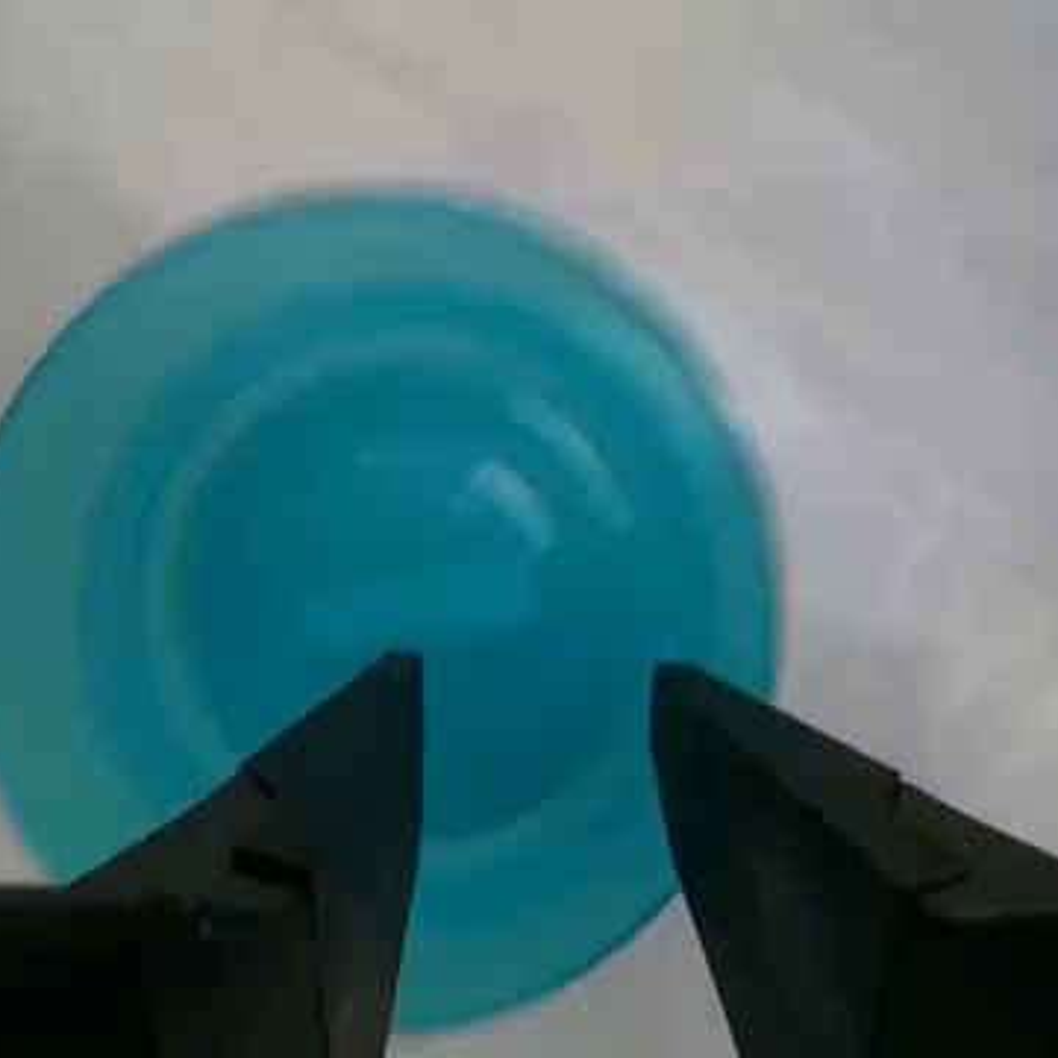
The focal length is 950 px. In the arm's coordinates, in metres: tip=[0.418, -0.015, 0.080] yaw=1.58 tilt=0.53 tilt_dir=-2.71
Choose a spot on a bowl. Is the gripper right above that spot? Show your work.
Bowl: at (368, 589)
Going straight down, the gripper lands at: (580, 680)
Gap right in the image ≈ -0.035 m
Gap up in the image ≈ 0.014 m
Image right, in the arm's axes = (cos(yaw), sin(yaw)) = (cos(1.58), sin(1.58)) = (-0.009, 1.000)
Image up, in the arm's axes = (-sin(yaw), cos(yaw)) = (-1.000, -0.009)
Move = gap right × image right + gap up × image up = -0.035 × (-0.009, 1.000) + 0.014 × (-1.000, -0.009) = (-0.014, -0.035) m
Goal = tip + move = (0.418, -0.015) + (-0.014, -0.035) = (0.404, -0.050) m
Length of the move = √((-0.014)² + (-0.035)²) = 0.038 m
Lined up (within 0.02 m)? 0.038 ≥ 0.02, so no
